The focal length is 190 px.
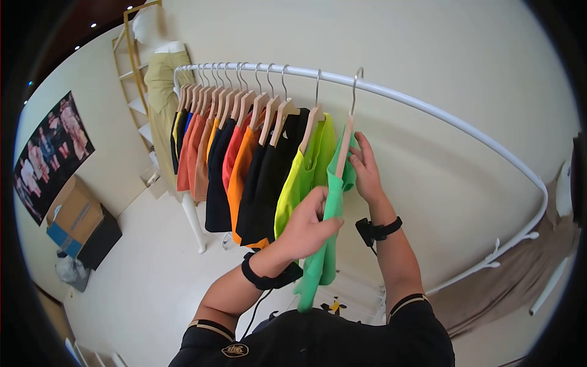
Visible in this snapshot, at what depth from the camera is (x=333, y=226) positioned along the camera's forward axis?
244 millimetres

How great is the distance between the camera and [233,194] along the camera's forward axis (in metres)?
0.422

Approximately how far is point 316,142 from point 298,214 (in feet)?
0.919

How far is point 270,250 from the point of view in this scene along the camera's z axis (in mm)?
265

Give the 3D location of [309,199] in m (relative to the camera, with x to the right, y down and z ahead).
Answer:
(0.014, 0.028, 0.271)

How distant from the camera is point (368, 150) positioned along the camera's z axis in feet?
1.250

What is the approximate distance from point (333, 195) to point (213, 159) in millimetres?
303

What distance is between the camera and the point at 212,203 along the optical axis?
18.76 inches

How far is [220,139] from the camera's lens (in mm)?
430

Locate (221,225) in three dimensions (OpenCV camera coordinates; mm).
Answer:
(-239, 139, 525)

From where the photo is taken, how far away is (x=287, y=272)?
30.2 centimetres

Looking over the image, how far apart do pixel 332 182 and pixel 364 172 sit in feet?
0.402

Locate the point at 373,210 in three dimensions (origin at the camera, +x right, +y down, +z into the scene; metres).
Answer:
(0.161, 0.066, 0.388)

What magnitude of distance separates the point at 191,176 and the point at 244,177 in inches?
9.13

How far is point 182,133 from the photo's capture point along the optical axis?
537mm

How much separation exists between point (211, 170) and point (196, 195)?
16.8 centimetres

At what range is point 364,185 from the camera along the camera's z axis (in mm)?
376

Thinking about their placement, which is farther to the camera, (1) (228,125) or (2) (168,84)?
(2) (168,84)

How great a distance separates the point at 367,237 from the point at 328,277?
13.6cm
